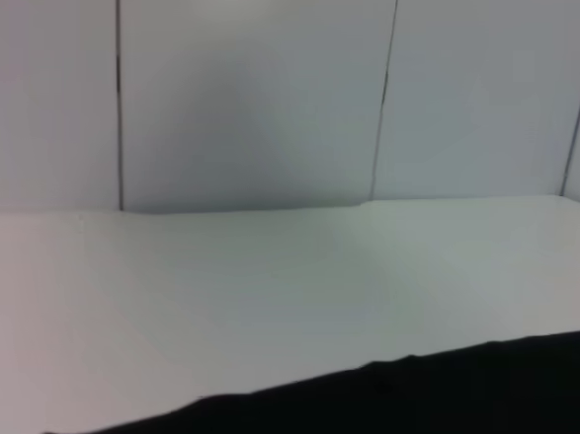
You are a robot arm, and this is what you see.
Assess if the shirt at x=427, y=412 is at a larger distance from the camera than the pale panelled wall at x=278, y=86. no
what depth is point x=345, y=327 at 56.1 cm
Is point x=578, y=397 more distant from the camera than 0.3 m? yes
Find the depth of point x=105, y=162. 80.2 cm
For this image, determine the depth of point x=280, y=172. 90.0 cm
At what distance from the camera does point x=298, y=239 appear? 78.7 cm
